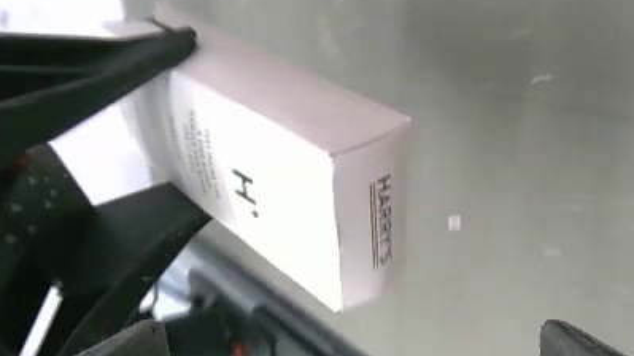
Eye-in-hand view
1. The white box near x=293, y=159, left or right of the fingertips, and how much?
Left 0.7 in
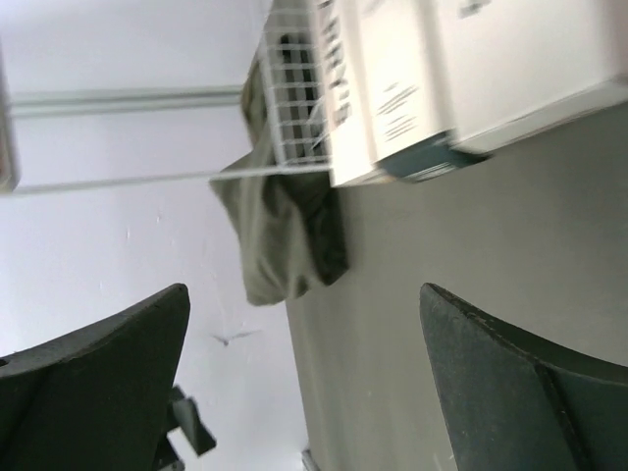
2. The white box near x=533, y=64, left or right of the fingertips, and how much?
Right 2.7 in
